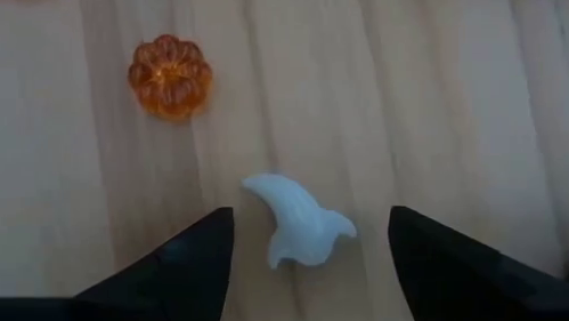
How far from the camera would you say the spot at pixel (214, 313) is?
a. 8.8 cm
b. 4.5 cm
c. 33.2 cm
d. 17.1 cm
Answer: a
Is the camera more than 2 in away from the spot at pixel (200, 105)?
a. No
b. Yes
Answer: b
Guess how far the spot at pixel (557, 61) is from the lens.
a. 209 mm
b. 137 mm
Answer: b
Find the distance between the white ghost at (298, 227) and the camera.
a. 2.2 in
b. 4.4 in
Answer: b
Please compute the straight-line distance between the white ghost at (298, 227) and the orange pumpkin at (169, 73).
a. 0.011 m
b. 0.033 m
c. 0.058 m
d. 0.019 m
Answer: c
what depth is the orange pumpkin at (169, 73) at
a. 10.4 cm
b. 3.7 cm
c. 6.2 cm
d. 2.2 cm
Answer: a
